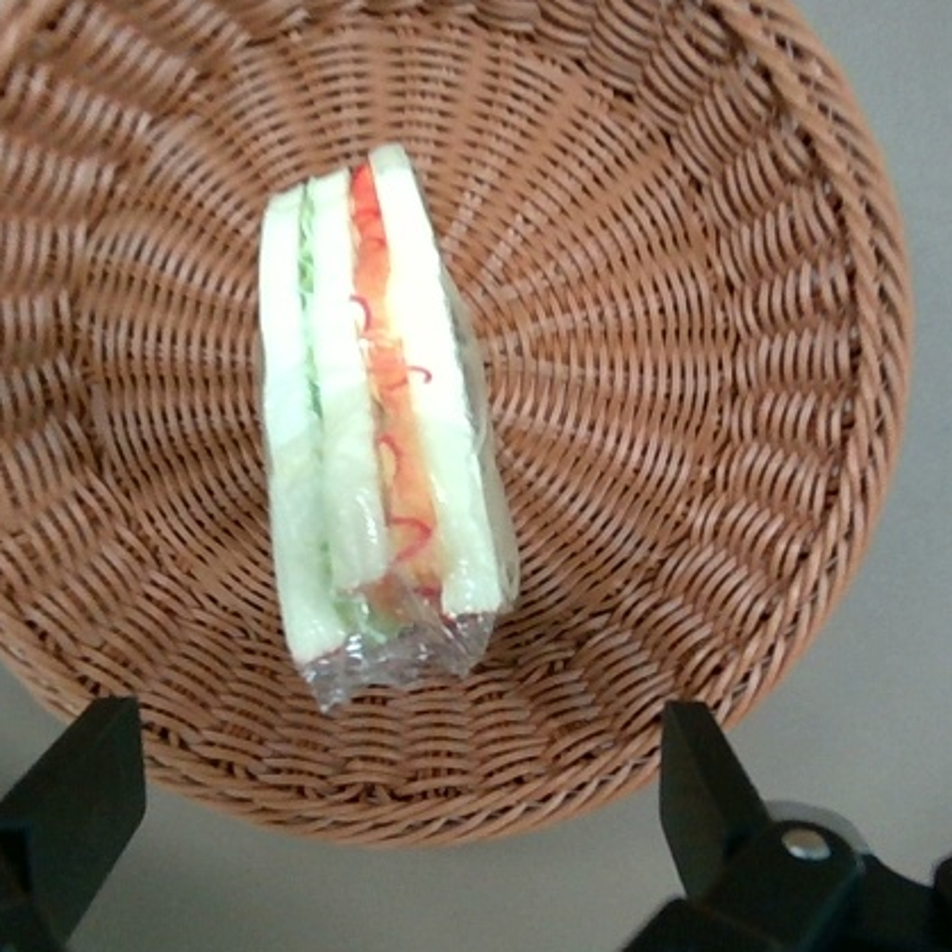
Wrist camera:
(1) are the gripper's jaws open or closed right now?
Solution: open
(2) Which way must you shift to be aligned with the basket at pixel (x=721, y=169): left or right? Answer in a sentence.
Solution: To center on the basket at pixel (x=721, y=169), the arm must translate right.
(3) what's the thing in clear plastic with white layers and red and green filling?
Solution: it's a wrapped sandwich.
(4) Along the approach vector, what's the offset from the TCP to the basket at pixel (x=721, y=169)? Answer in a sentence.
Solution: The gripper's remaining advance to be level with the basket at pixel (x=721, y=169) is 0.130 meters.
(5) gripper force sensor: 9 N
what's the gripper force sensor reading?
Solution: the gripper force sensor reads 9 N.
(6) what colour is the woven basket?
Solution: orangey brown
